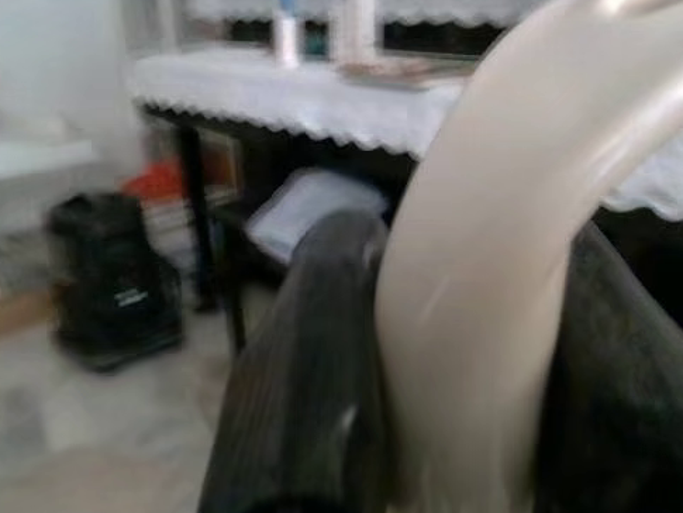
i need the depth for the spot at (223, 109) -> 1258mm
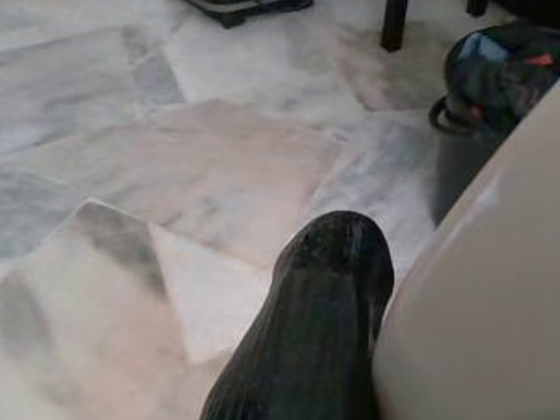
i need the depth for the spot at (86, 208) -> 1021mm
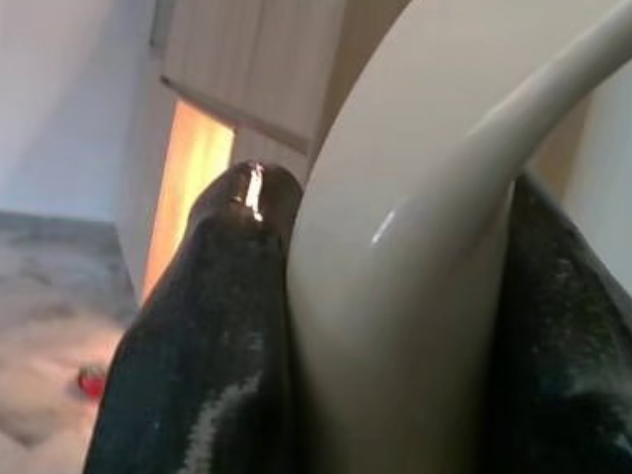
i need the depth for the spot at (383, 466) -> 66mm
